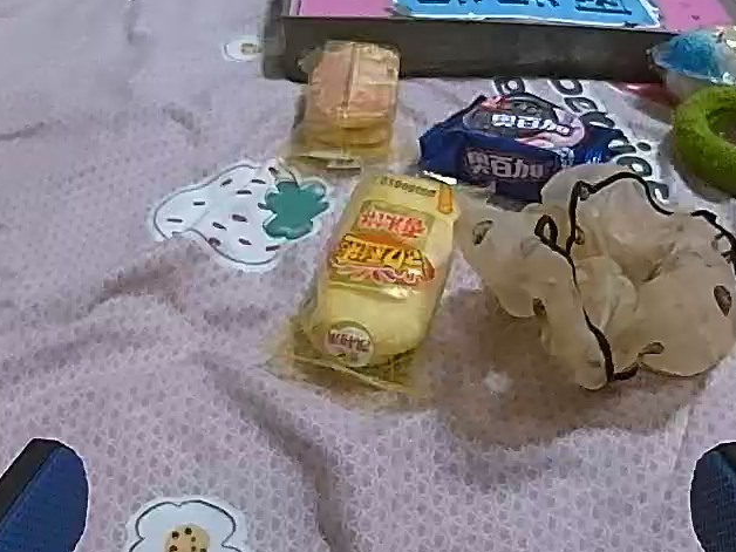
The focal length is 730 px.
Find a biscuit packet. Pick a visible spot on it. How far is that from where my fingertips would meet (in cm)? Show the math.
Where the fingertips would meet: at (393, 425), depth ≈ 13.1 cm
Biscuit packet: at (349, 95), depth ≈ 31.0 cm
Forward = object depth − fingertip depth = 31.0 − 13.1 = 17.9 cm
Right of the fingertips ≈ -1.9 cm
Down from the fingertips ≈ -9.6 cm
Distance = √(forward² + right² + down²) = √(17.9² + (-1.9)² + (-9.6)²) = 20.4 cm
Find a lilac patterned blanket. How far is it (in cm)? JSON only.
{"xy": [54, 162], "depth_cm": 29.9}
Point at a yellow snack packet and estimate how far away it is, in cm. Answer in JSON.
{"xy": [377, 279], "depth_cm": 23.0}
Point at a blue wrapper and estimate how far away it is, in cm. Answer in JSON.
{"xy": [517, 147], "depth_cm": 28.9}
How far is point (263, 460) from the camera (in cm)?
20.1
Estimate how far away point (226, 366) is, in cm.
22.5
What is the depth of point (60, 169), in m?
0.295
